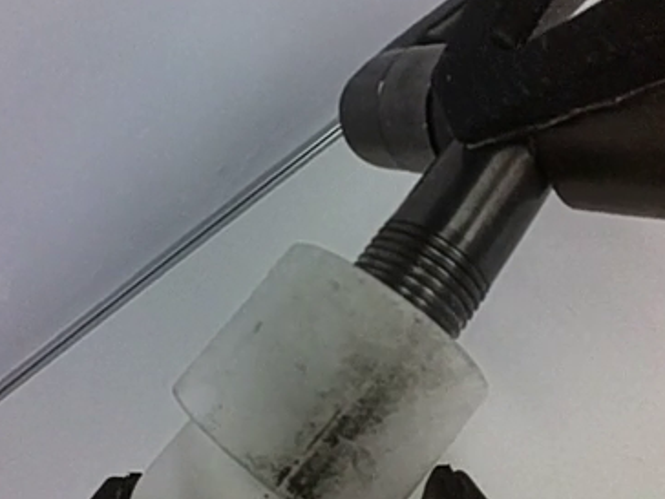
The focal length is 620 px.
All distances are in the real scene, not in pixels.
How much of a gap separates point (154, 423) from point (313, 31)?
32.2 cm

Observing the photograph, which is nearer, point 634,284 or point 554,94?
point 554,94

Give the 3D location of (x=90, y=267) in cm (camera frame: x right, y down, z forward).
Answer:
(-21.9, 1.9, 53.6)

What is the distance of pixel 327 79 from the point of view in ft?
1.673

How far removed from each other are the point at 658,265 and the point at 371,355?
10.25 inches

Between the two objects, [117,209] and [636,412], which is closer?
[636,412]

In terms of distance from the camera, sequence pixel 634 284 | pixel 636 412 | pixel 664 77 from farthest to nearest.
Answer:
1. pixel 634 284
2. pixel 636 412
3. pixel 664 77

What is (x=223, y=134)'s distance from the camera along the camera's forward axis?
504 mm

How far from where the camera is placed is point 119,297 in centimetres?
53.8

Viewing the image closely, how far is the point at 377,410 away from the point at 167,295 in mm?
424

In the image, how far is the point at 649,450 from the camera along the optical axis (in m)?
0.240

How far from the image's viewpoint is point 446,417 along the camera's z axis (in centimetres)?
8.3

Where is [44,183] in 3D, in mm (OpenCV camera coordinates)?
(-236, -51, 470)

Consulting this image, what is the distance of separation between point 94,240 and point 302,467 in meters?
0.493

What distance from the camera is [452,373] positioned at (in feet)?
0.273

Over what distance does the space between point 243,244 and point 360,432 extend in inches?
15.67

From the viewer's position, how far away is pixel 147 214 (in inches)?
20.64

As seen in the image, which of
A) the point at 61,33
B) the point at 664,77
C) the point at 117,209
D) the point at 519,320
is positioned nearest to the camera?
the point at 664,77

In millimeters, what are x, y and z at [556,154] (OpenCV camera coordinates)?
(34, -14, 91)

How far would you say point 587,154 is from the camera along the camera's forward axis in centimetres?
8.6

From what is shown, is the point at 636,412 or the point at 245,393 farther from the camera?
the point at 636,412

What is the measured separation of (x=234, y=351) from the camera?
0.272 feet

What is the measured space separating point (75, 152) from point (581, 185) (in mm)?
452
